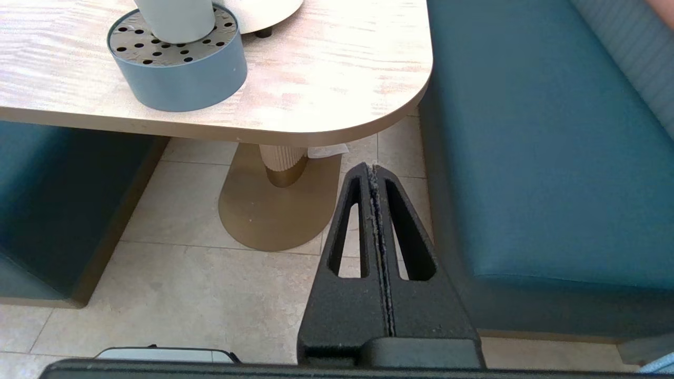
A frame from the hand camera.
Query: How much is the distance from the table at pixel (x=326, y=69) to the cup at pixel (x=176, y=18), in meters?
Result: 0.151 m
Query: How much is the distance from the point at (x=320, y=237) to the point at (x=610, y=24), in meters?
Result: 1.045 m
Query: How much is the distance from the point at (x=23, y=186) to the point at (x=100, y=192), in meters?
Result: 0.228 m
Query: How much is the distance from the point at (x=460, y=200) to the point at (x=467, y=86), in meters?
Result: 0.335 m
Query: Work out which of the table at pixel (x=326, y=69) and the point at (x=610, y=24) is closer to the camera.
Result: the table at pixel (x=326, y=69)
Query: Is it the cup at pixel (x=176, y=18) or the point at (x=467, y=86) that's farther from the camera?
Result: the point at (x=467, y=86)
